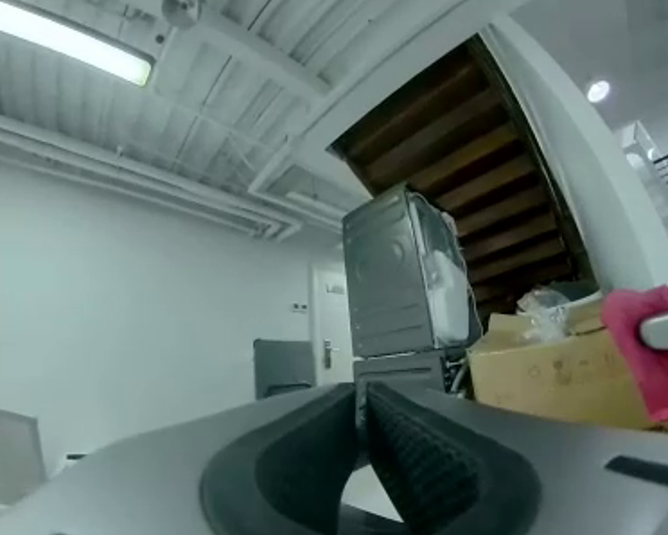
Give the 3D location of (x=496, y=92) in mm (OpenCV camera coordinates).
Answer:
(1034, -1141, 1366)

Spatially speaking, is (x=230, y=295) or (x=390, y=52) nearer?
(x=390, y=52)

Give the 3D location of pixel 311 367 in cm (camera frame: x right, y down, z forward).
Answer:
(-24.3, 103.4, 273.6)

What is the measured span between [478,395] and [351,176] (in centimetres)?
201.1

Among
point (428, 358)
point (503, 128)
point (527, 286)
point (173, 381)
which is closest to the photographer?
point (428, 358)

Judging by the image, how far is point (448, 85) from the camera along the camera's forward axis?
4.740 feet

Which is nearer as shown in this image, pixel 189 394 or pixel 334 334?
pixel 189 394

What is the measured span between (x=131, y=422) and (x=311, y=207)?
7.931 ft

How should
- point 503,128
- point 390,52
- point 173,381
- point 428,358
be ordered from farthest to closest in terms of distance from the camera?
point 173,381, point 503,128, point 390,52, point 428,358

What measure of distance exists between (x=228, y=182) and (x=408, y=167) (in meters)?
1.73

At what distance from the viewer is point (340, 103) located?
5.163 ft

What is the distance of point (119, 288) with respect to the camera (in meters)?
1.93

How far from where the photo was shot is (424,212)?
1.35 metres

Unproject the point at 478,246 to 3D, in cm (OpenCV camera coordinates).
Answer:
(134.1, -18.6, 229.5)

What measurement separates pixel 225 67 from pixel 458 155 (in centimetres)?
175.5

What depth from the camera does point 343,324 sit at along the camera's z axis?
3369 mm

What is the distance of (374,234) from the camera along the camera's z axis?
1.42m

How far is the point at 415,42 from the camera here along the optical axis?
1.18 meters

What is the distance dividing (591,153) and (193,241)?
114.89 inches

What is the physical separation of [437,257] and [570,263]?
5.641 ft

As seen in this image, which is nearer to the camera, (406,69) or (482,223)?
(406,69)

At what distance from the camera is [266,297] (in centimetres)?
284.5

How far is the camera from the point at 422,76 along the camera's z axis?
61.78 inches
